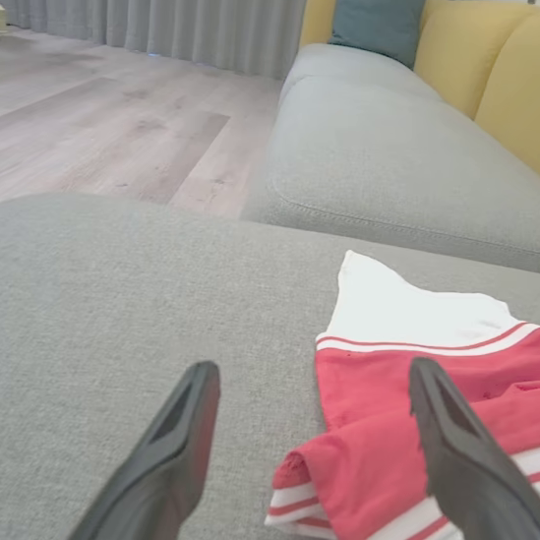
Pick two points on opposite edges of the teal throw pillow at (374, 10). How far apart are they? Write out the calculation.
True size ≈ 42.1 cm
Edge pixels: (337, 3), (419, 19)
Size in pixels = √((419 − 337)² + (19 − 3)²) = 84 px
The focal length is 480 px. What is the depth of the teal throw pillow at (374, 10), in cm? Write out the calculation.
Depth = focal length × true size ÷ size in pixels = 480 × 42.1 ÷ 84 = 240.6 cm
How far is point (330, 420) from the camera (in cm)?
23.7
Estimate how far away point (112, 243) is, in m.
0.37
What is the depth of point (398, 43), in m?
2.42
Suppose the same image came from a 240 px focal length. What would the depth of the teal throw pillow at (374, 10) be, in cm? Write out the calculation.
Depth = focal length × true size ÷ size in pixels = 240 × 42.1 ÷ 84 = 120.3 cm
